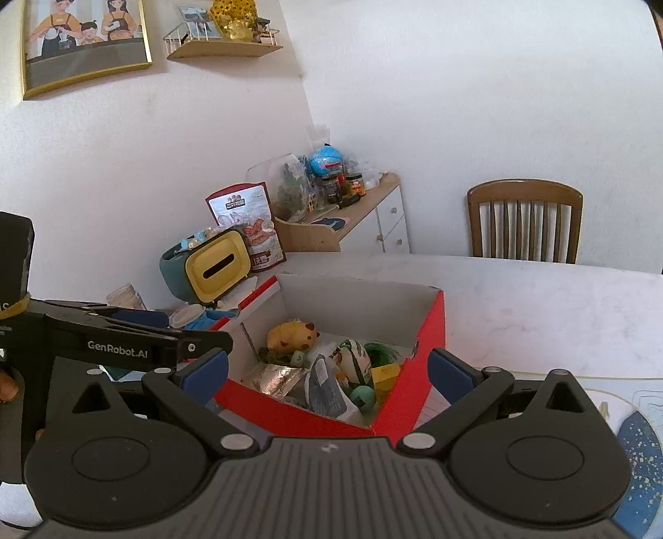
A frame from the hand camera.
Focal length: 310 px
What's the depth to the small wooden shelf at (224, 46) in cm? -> The depth is 72.5cm.
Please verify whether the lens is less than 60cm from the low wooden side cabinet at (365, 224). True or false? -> False
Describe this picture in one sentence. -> A black gripper faces a red-edged box of small toys and other items on a white table, with a wooden chair, a low cabinet and a wall shelf behind it.
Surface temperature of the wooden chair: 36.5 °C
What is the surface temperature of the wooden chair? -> 36.5 °C
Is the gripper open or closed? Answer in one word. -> Open
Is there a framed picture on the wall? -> Yes, a framed picture hangs on the wall at the upper left.
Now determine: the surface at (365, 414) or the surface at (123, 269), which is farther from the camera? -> The surface at (123, 269), it's more distant.
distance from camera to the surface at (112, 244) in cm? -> Close to 62.1cm.
